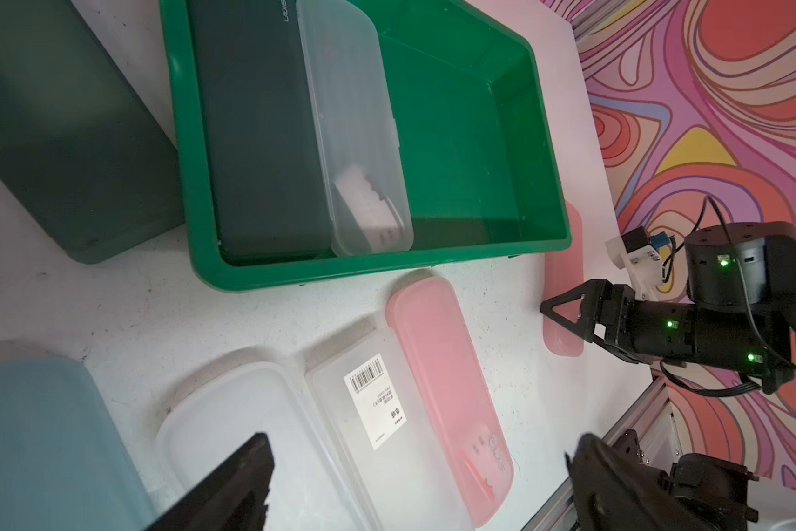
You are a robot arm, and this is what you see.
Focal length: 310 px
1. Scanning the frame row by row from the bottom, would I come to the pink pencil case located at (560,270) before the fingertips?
No.
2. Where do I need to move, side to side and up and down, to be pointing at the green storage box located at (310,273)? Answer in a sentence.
The offset is 63 millimetres to the left and 8 millimetres up.
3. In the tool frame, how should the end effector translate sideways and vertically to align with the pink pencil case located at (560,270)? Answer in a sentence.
The alignment correction needed for the pink pencil case located at (560,270) in the tool frame is 206 millimetres to the right and 116 millimetres down.
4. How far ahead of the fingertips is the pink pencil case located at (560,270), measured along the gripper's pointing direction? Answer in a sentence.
I'd say 353 millimetres.
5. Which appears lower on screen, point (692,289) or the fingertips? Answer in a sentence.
In the picture, the fingertips appear lower than point (692,289).
